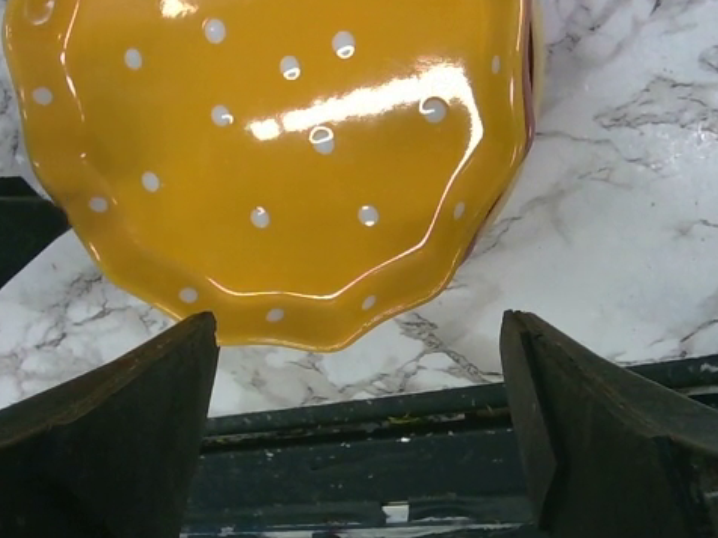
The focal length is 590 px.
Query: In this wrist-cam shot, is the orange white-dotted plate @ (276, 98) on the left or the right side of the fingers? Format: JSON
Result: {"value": "left"}
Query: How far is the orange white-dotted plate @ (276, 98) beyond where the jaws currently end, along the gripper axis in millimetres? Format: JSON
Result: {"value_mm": 98}
